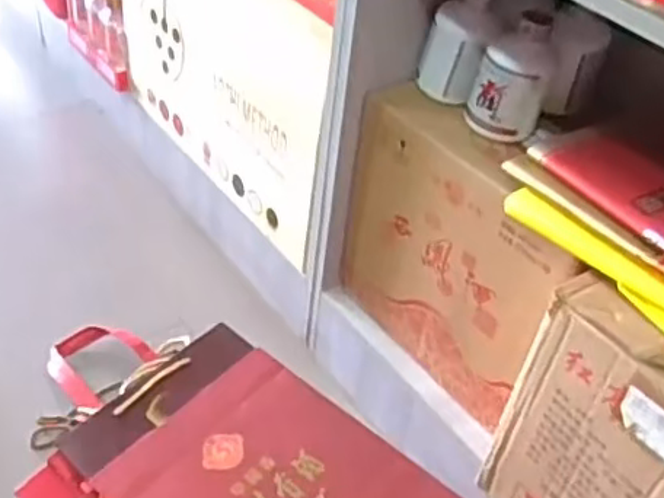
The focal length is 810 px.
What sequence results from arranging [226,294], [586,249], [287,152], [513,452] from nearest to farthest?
[586,249] < [513,452] < [287,152] < [226,294]

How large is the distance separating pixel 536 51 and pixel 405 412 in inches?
17.05

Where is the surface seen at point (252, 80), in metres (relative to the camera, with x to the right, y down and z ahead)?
(-0.097, -0.205, 0.985)

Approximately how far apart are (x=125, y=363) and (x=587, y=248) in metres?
0.601

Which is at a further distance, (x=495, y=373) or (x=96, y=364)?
(x=96, y=364)

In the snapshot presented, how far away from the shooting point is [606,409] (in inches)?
26.15

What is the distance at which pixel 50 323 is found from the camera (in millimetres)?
1134

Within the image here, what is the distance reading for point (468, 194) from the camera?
79.9 centimetres

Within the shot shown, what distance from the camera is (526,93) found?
0.786m

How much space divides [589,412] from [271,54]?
513mm

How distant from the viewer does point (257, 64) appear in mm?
969

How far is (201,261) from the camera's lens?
127.6cm

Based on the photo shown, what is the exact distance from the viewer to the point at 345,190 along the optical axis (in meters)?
0.937

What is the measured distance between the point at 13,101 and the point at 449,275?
5.428 feet

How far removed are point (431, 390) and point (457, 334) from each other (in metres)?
0.081

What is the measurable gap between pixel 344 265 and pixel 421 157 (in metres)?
0.219

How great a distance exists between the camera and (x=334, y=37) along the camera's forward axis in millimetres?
832

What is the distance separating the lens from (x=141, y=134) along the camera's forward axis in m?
1.340

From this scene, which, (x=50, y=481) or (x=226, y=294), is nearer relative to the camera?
(x=50, y=481)

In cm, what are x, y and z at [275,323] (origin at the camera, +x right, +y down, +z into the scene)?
(-8.0, 10.6, 115.5)

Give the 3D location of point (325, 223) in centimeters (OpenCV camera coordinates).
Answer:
(-0.9, -3.1, 98.7)

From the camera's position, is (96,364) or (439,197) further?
(96,364)

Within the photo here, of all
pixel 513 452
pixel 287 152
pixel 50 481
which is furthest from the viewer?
pixel 287 152
